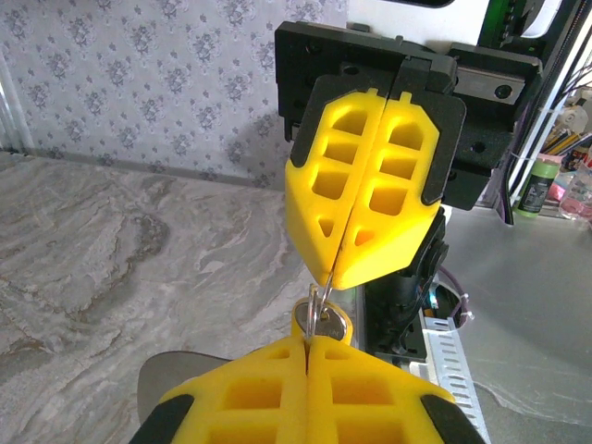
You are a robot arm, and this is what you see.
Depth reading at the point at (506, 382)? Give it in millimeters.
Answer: 404
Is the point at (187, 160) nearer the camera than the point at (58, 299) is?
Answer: nope
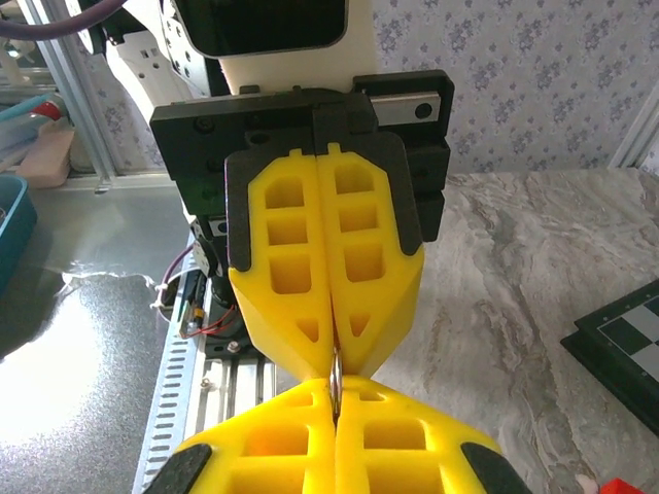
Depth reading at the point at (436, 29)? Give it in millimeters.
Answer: 626
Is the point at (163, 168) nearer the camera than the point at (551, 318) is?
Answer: nope
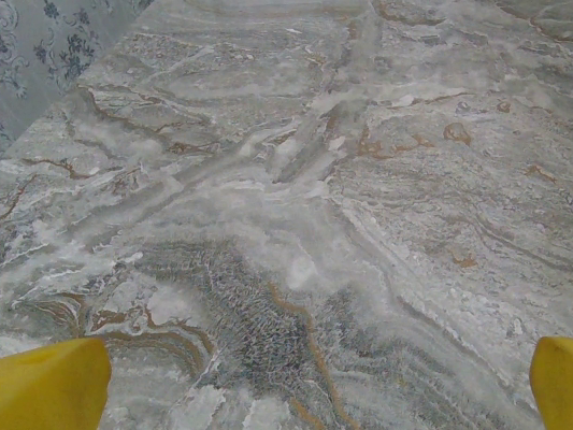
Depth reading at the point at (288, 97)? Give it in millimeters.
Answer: 240
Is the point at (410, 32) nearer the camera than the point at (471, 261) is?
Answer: nope
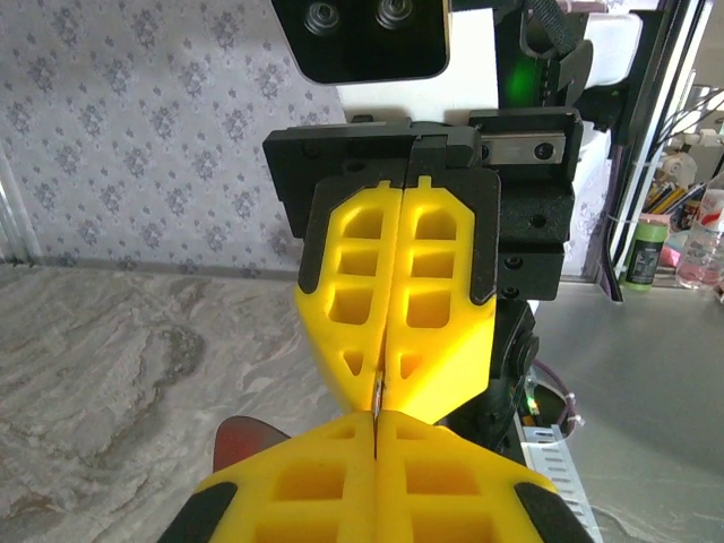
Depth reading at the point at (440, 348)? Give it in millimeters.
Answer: 101
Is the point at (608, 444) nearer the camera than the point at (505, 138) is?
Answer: nope
